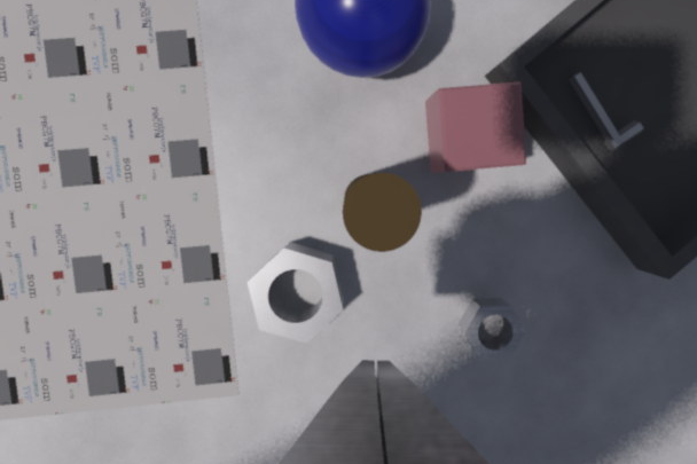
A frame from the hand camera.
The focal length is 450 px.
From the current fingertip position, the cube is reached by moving 0.043 metres right, 0.084 metres up and 0.045 metres forward.
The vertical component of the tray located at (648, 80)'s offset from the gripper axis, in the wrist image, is 0.110 metres up.
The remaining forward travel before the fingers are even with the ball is 0.023 metres.
